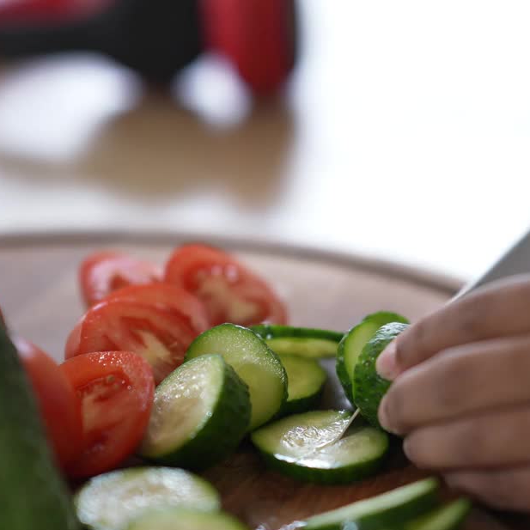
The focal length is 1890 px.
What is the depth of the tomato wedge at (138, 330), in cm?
61.0
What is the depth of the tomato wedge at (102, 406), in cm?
55.7
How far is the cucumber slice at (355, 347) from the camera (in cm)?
58.3
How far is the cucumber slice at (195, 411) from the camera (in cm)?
55.5
